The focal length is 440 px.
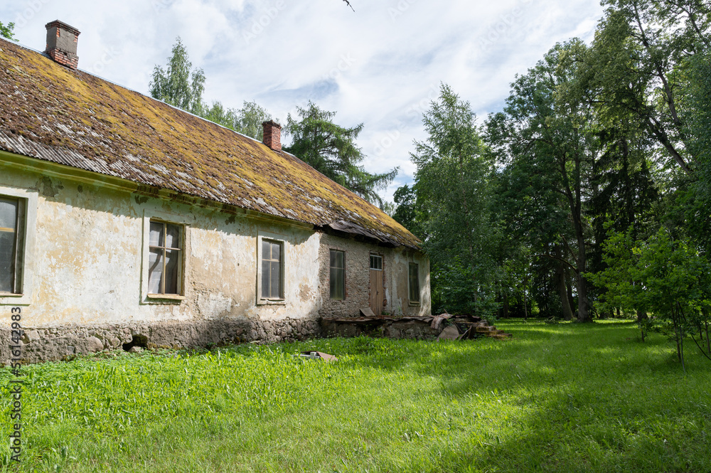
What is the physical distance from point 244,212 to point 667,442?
30.1ft

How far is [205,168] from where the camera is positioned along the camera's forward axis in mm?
11117

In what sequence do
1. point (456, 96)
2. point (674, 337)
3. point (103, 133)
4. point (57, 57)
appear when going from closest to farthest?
1. point (674, 337)
2. point (103, 133)
3. point (57, 57)
4. point (456, 96)

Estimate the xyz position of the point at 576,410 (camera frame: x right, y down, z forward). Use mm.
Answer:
(2288, 1792, 4531)

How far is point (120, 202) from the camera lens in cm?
841

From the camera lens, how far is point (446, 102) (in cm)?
1884

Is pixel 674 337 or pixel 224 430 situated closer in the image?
pixel 224 430

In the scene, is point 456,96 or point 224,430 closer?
point 224,430

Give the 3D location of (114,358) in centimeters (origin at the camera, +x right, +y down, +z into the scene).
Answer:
(-425, 214, 771)

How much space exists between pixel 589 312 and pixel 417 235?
35.6 feet

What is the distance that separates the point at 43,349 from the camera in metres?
6.99

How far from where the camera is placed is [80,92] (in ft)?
35.0

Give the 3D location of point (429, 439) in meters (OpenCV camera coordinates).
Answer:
(0.64, 1.74, 3.76)

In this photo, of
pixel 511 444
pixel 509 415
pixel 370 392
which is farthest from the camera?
pixel 370 392

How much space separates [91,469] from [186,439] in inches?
29.2

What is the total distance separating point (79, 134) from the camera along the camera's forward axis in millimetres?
8578

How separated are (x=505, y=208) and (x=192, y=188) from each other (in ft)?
58.6

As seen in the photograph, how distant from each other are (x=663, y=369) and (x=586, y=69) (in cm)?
1553

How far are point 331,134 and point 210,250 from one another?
22.4 metres

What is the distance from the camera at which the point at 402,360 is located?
796 cm

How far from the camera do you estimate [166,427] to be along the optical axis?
4.13 meters

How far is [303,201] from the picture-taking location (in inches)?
550

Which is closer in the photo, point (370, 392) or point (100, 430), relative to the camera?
point (100, 430)
